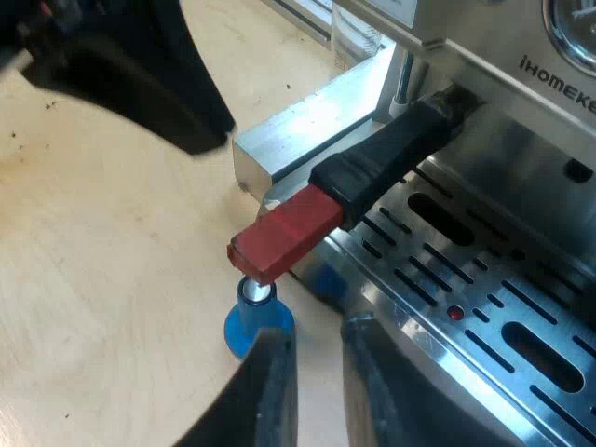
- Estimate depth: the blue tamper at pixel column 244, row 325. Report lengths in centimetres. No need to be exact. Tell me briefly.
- Looks like 38 cm.
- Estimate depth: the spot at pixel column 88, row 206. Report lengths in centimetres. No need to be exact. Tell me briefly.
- Looks like 48 cm.
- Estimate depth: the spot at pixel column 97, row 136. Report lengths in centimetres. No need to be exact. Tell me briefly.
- Looks like 52 cm.
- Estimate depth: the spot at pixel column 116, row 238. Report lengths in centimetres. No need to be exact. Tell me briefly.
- Looks like 46 cm.
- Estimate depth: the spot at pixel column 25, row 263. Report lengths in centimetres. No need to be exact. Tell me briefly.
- Looks like 44 cm.
